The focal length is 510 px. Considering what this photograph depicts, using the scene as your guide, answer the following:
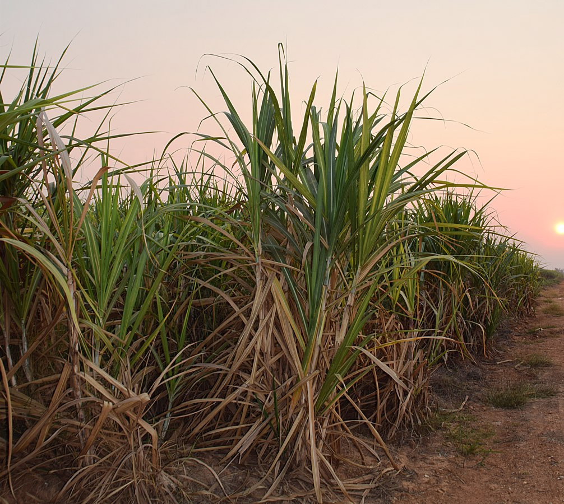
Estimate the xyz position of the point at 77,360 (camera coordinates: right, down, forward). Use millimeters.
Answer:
(-572, 303, 1421)

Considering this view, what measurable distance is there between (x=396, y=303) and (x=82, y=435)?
1.43 meters

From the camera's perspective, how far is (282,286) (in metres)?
1.80

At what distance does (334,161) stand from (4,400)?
1.26 meters

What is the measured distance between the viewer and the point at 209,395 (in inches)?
72.7

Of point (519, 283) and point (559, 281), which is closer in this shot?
point (519, 283)

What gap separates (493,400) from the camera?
2938 millimetres

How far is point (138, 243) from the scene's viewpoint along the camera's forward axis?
1.74 meters

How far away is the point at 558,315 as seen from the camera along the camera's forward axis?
6035mm

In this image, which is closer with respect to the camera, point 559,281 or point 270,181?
point 270,181

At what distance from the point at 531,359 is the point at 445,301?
3.56ft

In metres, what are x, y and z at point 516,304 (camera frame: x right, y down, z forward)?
(2.40, 0.54, 5.20)

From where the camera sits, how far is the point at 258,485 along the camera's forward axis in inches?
66.4

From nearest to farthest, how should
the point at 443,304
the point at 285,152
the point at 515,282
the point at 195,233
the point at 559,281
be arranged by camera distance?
the point at 285,152
the point at 195,233
the point at 443,304
the point at 515,282
the point at 559,281

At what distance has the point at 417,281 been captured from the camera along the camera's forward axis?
2.56m

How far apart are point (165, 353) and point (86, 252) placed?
1.83ft

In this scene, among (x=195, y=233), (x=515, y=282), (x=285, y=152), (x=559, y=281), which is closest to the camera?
(x=285, y=152)

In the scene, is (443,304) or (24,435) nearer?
(24,435)

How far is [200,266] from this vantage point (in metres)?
2.15

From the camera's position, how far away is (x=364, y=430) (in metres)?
2.32

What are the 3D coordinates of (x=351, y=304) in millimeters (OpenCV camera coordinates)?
(239, 181, 1755)

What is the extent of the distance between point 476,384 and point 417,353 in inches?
41.1

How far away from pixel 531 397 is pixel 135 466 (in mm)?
2405
